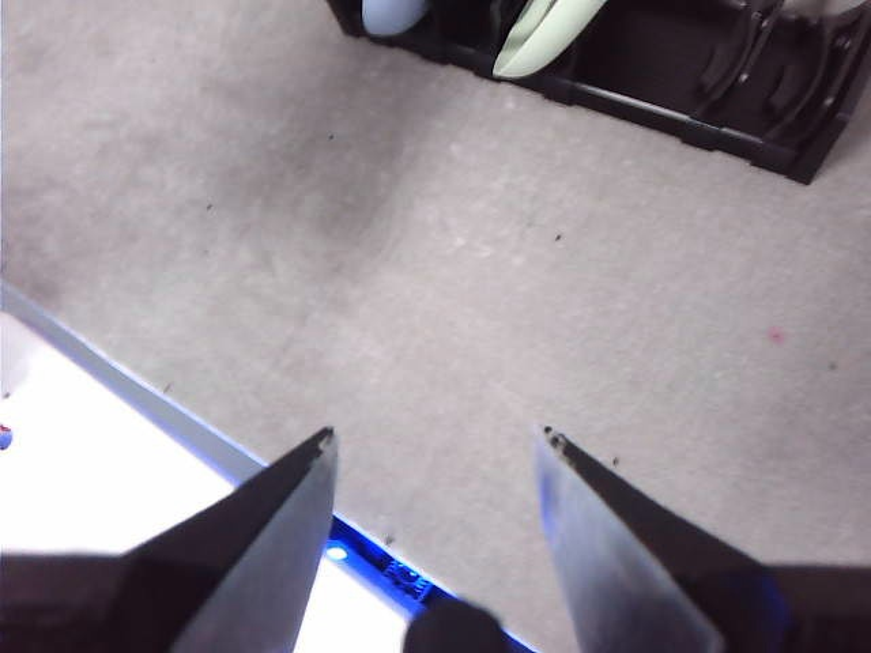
Q: What two moves in the plane perpendicular to the gripper's axis would put the TCP in line with the rack at pixel (682,80) in metres? Return JSON. Count right and up as positive.
A: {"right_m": 0.178, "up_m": 0.076}
Q: How far is it, along the gripper's heading, from the fingertips to the rack at pixel (682,80) in metres? Return JSON.
A: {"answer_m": 0.382}
